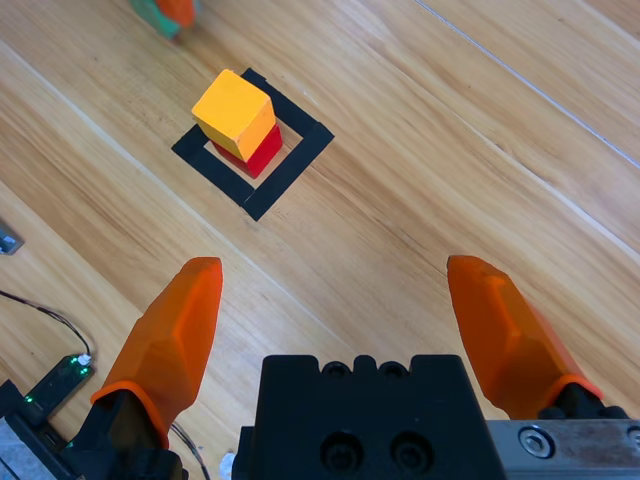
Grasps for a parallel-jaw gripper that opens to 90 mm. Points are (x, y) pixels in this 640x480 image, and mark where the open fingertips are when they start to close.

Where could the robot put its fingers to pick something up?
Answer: [[210, 169], [269, 83]]

